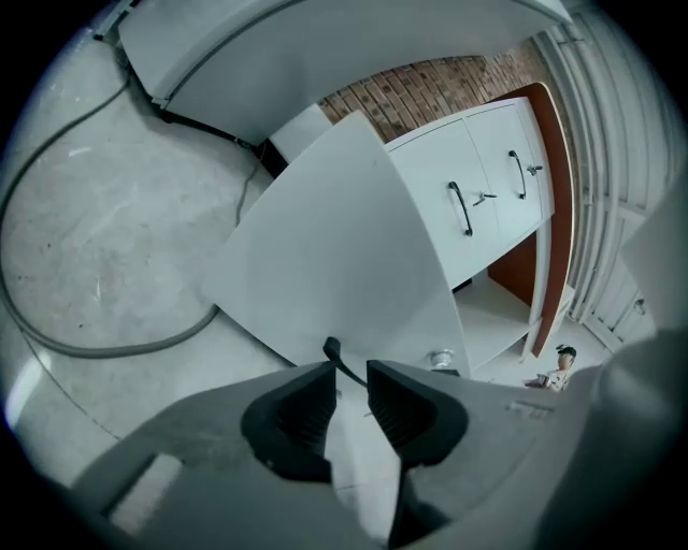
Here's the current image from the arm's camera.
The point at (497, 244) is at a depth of 29.0 centimeters.
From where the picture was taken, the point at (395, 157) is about 21.5 centimeters away.
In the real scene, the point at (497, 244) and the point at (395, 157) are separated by 29.8 centimeters, point to point.
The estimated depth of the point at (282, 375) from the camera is 8.0 centimeters.
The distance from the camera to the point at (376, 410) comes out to 9.2 centimeters.
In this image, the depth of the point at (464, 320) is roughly 71.9 centimeters.
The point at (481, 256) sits 30.1 centimeters from the camera.
